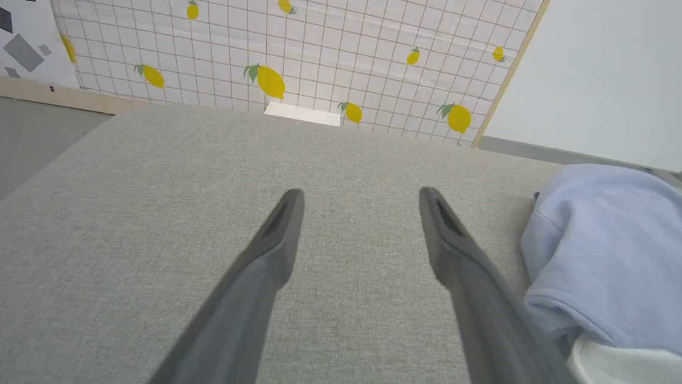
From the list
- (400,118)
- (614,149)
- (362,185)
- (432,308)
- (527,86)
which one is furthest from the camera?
(614,149)

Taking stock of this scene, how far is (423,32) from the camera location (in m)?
0.718

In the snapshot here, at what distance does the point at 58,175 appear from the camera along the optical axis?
0.259 m

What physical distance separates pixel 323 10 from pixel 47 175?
642 mm

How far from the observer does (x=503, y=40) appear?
2.366 ft

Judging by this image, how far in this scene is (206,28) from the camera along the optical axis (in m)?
0.723

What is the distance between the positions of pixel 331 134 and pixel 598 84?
1.131 m

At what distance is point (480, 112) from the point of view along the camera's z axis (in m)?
0.849

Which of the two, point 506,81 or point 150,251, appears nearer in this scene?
point 150,251

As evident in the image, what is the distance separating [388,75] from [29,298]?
2.581 feet

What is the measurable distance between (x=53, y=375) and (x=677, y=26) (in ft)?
5.028

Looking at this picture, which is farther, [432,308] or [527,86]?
[527,86]

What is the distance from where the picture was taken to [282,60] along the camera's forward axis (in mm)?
772

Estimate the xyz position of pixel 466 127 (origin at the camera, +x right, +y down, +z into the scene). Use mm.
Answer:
(379, -194, 882)

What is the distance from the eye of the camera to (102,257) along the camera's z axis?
0.199 m

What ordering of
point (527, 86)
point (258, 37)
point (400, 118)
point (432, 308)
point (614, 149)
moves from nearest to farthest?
point (432, 308), point (258, 37), point (400, 118), point (527, 86), point (614, 149)

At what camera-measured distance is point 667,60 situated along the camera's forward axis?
2.976 ft

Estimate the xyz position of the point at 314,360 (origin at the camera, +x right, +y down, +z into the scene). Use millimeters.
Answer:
(-15, 94, 171)

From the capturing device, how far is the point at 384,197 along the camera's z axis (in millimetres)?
285

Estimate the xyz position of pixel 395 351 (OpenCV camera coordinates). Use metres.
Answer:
(0.032, 0.095, 0.180)

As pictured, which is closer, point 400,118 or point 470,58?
point 470,58

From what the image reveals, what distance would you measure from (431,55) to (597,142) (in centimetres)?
87.8

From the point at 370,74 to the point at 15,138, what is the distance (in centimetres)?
94.2
